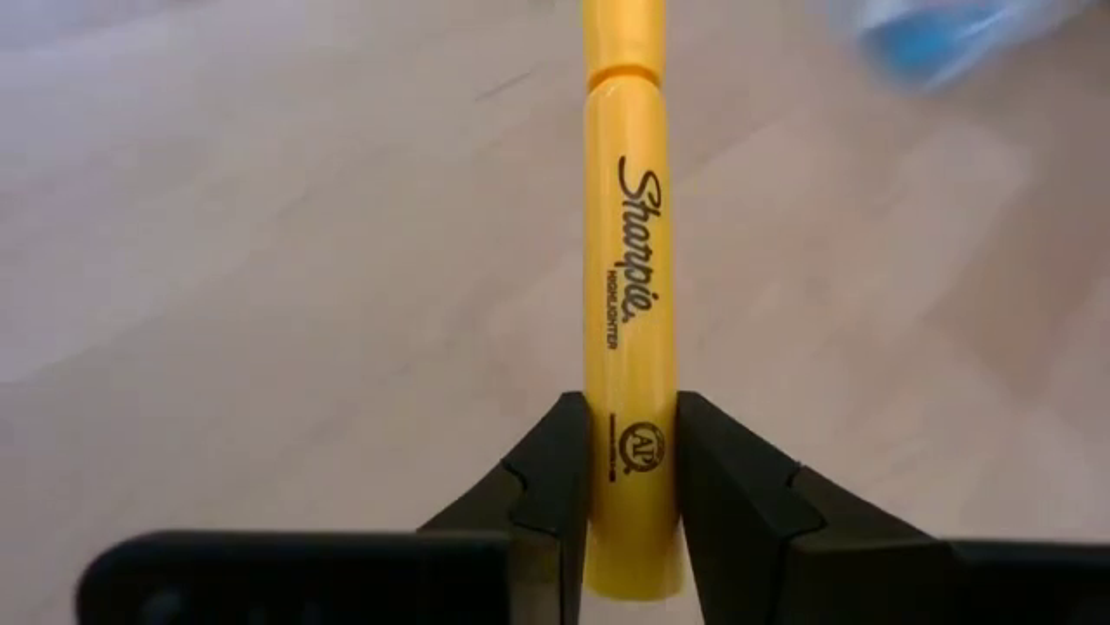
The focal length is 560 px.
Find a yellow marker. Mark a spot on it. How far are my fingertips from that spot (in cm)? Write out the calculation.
Where the fingertips would meet: pixel (611, 416), depth ≈ 11.0 cm
Yellow marker: pixel (633, 572), depth ≈ 8.6 cm
Forward = object depth - fingertip depth = 8.6 - 11.0 = -2.4 cm
Right of the fingertips ≈ 0.1 cm
Down from the fingertips ≈ 2.0 cm
Distance = √(forward² + right² + down²) = √((-2.4)² + 0.1² + 2.0²) = 3.1 cm
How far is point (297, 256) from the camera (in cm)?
15.5
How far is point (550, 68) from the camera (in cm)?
21.6
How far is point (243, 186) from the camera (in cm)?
16.0
